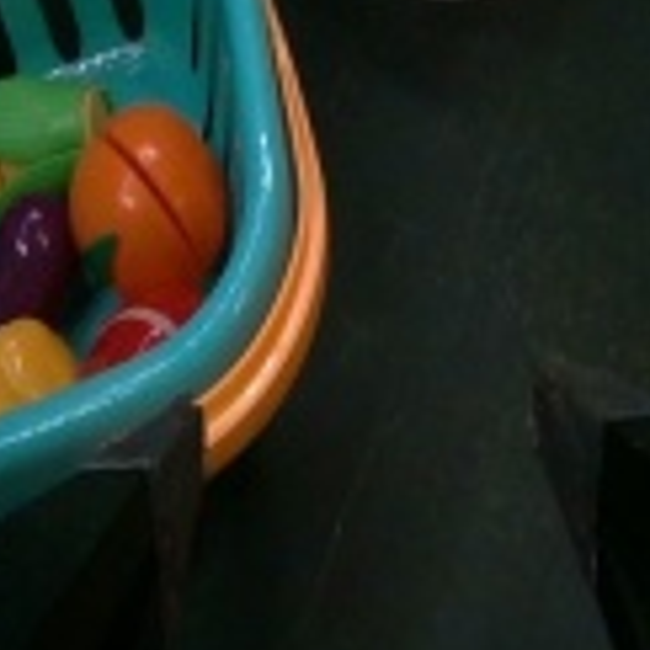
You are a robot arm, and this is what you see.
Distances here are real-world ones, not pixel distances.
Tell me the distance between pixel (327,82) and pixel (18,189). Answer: 5.7 in
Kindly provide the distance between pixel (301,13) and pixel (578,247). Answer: 6.5 in
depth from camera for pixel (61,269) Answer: 13.3 in
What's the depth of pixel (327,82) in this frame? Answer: 15.7 in
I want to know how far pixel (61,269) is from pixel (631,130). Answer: 9.7 in
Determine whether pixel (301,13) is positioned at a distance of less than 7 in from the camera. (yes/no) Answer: no
